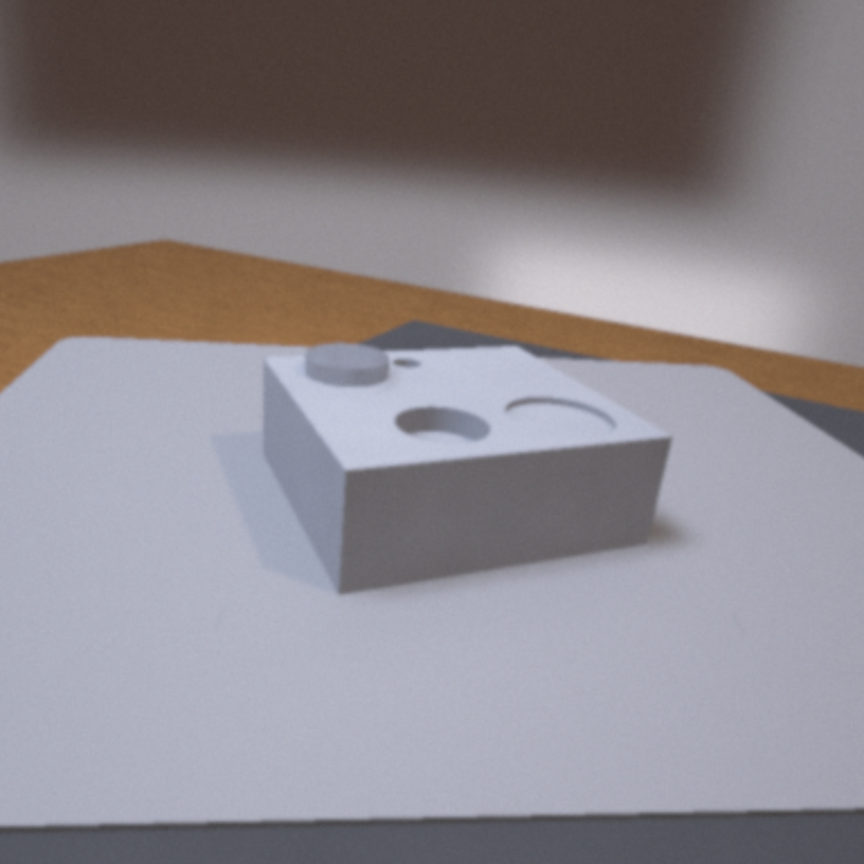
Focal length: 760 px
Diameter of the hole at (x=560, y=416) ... 5.1 cm
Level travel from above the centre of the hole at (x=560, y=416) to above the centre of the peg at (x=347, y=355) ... 11.0 cm
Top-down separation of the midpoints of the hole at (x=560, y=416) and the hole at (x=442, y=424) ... 6.0 cm
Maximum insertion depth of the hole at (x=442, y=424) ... 1.3 cm
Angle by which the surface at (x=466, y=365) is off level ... 0°
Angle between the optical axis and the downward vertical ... 67°
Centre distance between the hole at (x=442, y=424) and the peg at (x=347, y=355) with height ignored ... 7.6 cm
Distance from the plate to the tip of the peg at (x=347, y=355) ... 0.9 cm
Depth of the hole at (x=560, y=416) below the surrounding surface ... 0.4 cm
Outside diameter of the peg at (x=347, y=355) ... 4.3 cm
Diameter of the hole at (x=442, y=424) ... 4.3 cm
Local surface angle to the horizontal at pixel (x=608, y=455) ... 89°
